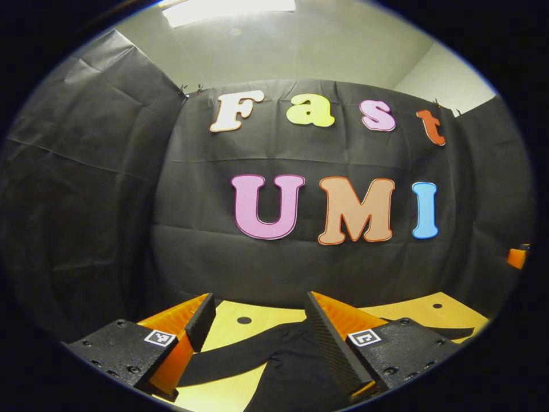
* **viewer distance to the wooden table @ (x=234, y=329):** 437 mm
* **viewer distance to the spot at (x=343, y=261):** 651 mm
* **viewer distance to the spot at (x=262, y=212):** 723 mm
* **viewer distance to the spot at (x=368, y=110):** 732 mm
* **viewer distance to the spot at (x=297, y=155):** 741 mm
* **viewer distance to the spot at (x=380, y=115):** 717 mm
